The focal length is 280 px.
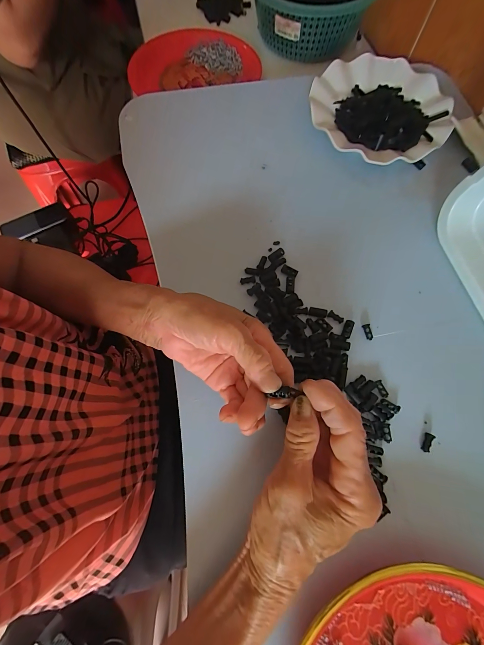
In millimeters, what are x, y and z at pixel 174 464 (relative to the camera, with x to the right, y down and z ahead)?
(-92, 193, 376)

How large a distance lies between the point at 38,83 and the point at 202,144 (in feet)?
1.50

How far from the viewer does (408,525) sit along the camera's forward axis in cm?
22.7

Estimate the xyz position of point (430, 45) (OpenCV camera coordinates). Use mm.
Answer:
(285, -419, 418)

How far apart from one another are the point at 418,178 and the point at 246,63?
17.36 inches

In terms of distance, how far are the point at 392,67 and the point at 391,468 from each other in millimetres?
492

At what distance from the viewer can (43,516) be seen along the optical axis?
8.03 inches

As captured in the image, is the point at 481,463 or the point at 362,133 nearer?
the point at 481,463

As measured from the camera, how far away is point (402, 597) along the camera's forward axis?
0.21 metres

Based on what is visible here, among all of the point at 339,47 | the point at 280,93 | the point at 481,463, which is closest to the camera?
the point at 481,463

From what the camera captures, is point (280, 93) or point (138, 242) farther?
point (138, 242)

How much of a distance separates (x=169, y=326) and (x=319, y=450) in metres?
0.15

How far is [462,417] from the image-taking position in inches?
10.18

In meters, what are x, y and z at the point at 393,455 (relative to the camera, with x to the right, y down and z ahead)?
(0.134, 0.118, 0.244)

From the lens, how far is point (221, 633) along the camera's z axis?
17.0cm

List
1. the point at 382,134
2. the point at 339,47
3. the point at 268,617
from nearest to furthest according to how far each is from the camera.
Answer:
the point at 268,617 < the point at 382,134 < the point at 339,47

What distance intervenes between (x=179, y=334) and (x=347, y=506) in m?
0.16

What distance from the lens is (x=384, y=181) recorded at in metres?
0.33

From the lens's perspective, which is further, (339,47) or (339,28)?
(339,47)

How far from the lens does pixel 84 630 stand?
0.48 meters

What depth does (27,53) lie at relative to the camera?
0.49 m

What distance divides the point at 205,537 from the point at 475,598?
0.686ft

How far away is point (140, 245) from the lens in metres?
0.59
